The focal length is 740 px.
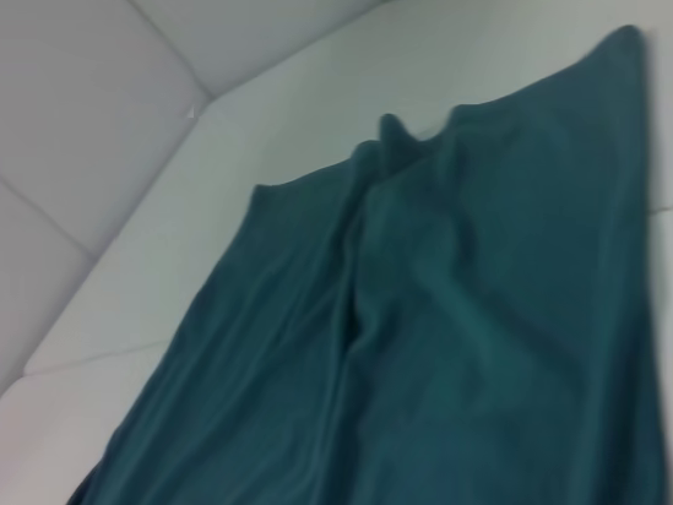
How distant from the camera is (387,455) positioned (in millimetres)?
418

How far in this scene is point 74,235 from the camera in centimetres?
105.7

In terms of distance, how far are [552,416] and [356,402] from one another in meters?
0.138

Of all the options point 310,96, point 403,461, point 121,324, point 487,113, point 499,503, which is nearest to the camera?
point 499,503

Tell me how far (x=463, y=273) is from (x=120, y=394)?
15.25 inches

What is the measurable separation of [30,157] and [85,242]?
0.135 m

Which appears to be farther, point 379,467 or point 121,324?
point 121,324

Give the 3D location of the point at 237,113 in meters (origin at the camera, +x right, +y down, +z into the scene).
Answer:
(-0.150, -0.211, 1.136)

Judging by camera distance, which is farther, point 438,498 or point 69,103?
point 69,103

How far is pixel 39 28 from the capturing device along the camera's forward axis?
3.483ft

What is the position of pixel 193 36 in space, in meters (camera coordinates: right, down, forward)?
(-0.226, -0.341, 1.188)

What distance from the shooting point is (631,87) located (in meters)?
0.508

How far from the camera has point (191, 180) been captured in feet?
3.441

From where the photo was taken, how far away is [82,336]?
2.939 feet

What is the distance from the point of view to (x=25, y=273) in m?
0.997

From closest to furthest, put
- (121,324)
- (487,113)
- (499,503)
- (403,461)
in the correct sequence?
1. (499,503)
2. (403,461)
3. (487,113)
4. (121,324)

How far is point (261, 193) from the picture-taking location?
31.68 inches

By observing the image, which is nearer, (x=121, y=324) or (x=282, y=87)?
(x=121, y=324)

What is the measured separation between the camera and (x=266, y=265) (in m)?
0.695

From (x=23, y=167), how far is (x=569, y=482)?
0.891m

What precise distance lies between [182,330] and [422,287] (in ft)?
0.949

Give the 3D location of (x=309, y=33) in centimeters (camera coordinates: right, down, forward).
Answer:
(-4.0, -32.5, 110.9)

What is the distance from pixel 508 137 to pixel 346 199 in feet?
0.517
